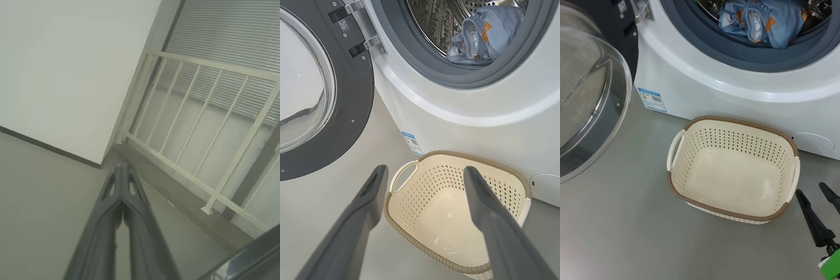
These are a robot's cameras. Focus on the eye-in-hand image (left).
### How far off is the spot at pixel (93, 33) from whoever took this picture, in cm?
112.7 cm.

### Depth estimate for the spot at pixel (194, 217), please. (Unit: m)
1.172 m.

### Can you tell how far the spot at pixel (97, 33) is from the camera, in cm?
112.9 cm.

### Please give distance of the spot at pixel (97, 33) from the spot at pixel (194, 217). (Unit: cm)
124.5 cm.

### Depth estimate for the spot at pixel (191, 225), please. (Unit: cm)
112.5 cm.

